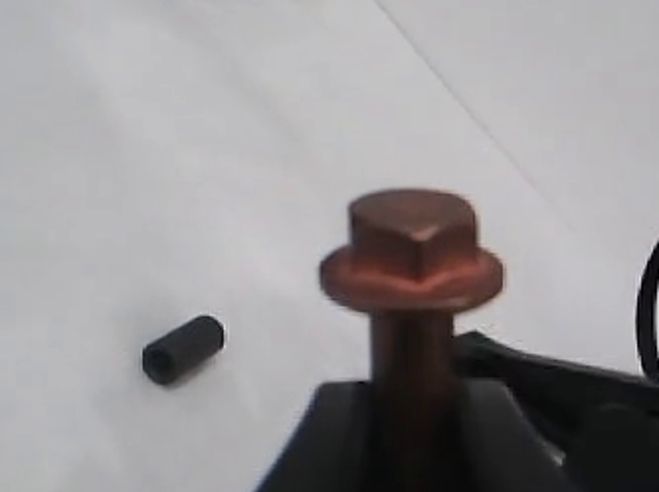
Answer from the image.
> Compute the depth of the upright copper bolt at pixel column 414, row 257 in camera coordinates. Report lengths in cm.
Maybe 9.8 centimeters.
> How far is it from the upright copper bolt at pixel column 414, row 257 over to the spot at column 177, row 348 in cm?
roughly 29.8 centimeters
> How far does the spot at column 246, row 155 sit from the spot at column 258, row 196 in cm?
It comes to 3.4 centimeters.
> Between the spot at column 400, row 72 and the spot at column 212, row 20, how far is it in cm?
About 19.8 centimeters apart.
> distance camera the spot at column 177, row 348
Report lengths in cm.
That's 38.5 centimeters.
